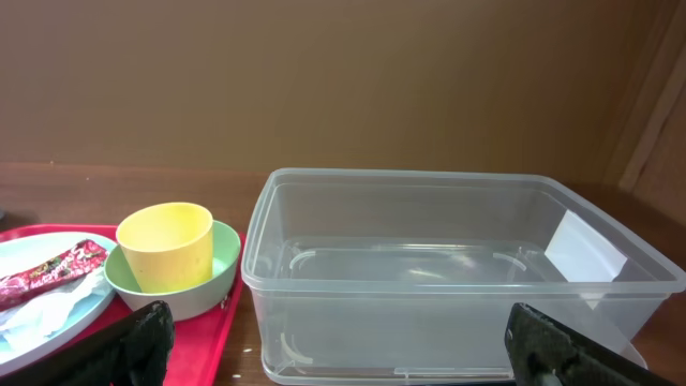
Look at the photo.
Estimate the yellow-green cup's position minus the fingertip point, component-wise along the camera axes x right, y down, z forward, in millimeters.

(-163, 3, 230)

